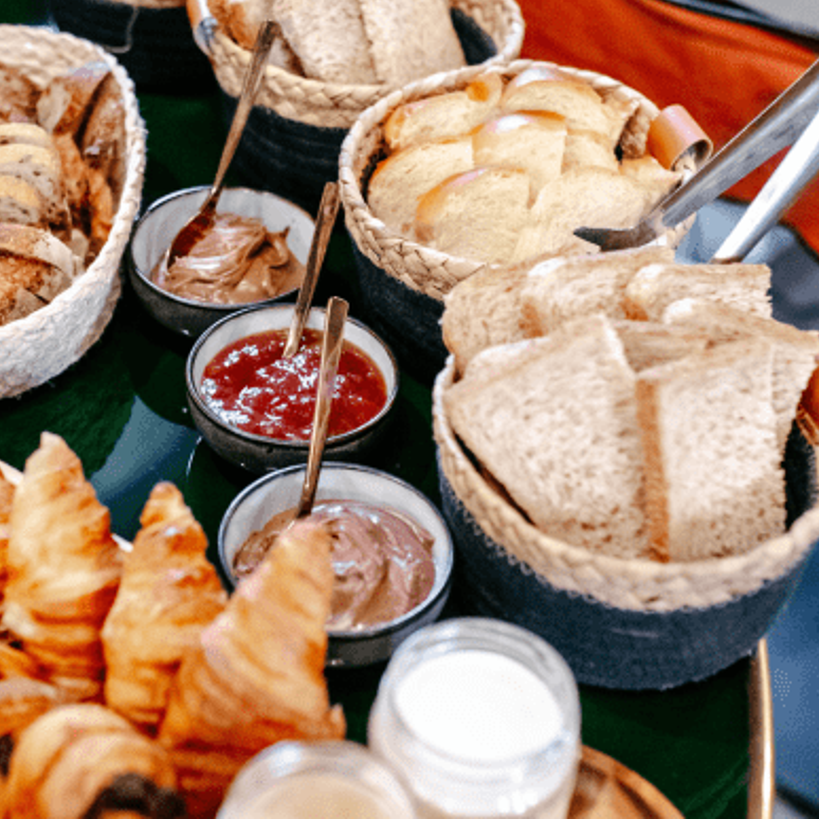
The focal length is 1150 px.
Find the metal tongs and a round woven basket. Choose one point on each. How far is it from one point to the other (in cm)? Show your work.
Metal tongs: pixel (777, 130), depth ≈ 58.6 cm
Round woven basket: pixel (629, 591), depth ≈ 48.4 cm
Difference in the image plane ≈ 24.1 cm
Depth difference = 58.6 − 48.4 = 10.2 cm
Distance = √(difference in the image plane² + depth difference²) = √(24.1² + 10.2²) = 26.2 cm
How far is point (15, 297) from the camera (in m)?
0.679
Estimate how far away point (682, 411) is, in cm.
50.1
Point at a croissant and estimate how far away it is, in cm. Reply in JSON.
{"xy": [60, 570], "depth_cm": 49.5}
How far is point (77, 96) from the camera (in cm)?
80.9
